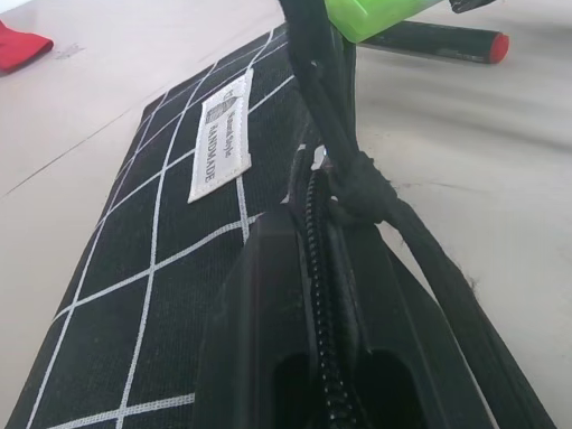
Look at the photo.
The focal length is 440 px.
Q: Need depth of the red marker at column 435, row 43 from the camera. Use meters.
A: 0.277 meters
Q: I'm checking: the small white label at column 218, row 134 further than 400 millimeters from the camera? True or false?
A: false
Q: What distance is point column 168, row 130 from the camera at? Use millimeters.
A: 214 millimeters
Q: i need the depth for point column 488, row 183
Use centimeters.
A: 18.3 centimeters
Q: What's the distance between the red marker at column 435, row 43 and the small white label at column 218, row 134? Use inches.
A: 7.2 inches
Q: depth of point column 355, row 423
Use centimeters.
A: 5.9 centimeters
